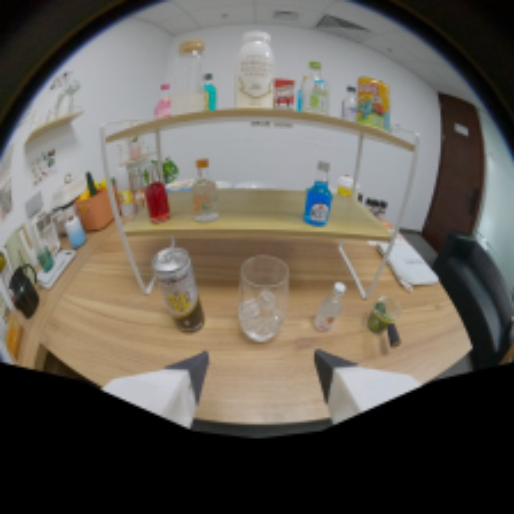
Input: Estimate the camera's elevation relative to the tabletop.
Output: 30.1cm
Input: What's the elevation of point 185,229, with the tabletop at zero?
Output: 15.7cm
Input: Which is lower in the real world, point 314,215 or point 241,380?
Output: point 241,380
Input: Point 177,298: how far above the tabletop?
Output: 9.6cm
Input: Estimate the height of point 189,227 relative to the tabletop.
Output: 15.9cm
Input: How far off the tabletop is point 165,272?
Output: 14.2cm
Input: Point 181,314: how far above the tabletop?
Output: 6.0cm
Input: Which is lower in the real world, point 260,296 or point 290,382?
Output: point 290,382
